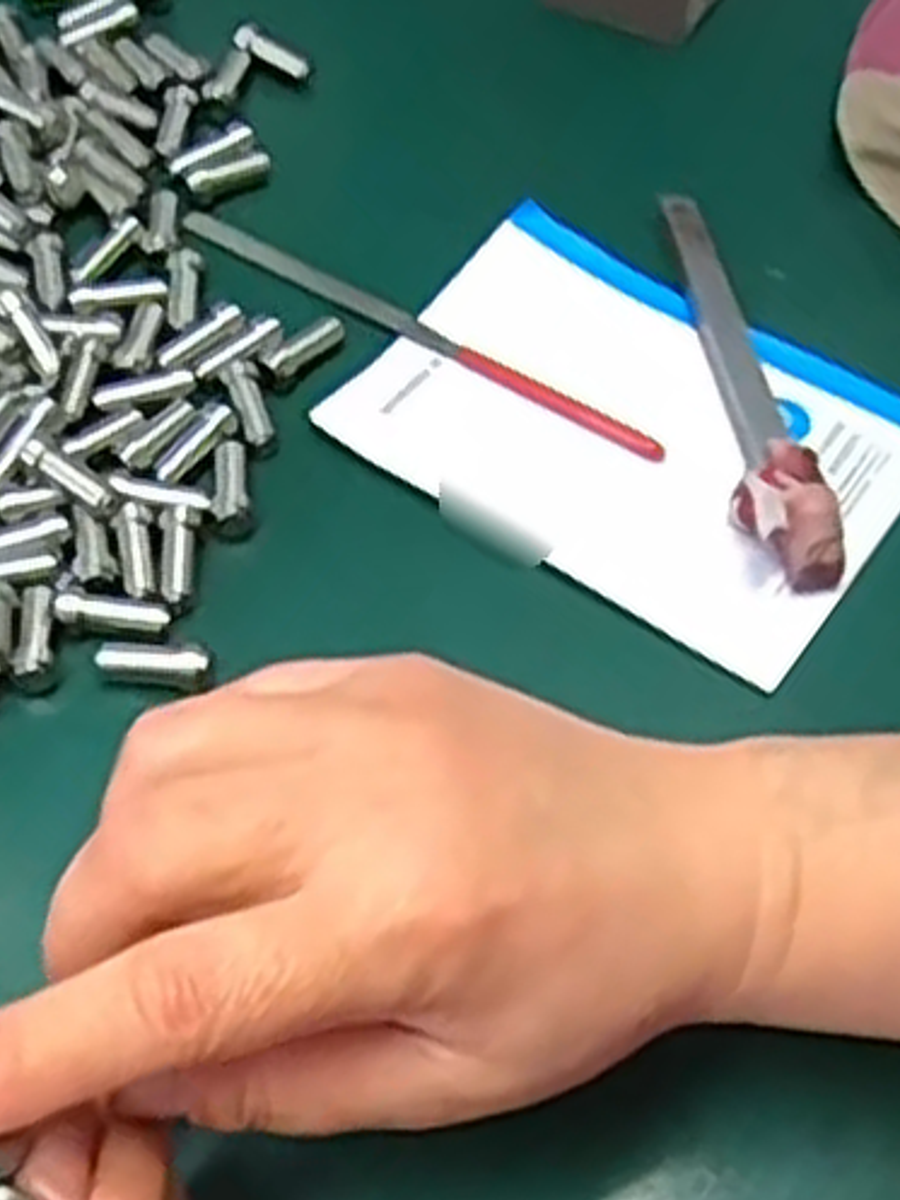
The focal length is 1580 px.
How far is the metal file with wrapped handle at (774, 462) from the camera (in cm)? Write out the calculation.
Edges: (659, 200), (839, 584)
Real size ≈ 11.3 cm
Apparent size = sqrt((839 - 659)^2 + (584 - 200)^2) = 424 px
Distance = focal length * real size / apparent size = 1580 * 11.3 / 424 = 42.1 cm
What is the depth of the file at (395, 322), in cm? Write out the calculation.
Edges: (186, 215), (666, 456)
Real size ≈ 15.0 cm
Apparent size = sqrt((666 - 186)^2 + (456 - 215)^2) = 537 px
Distance = focal length * real size / apparent size = 1580 * 15.0 / 537 = 44.1 cm
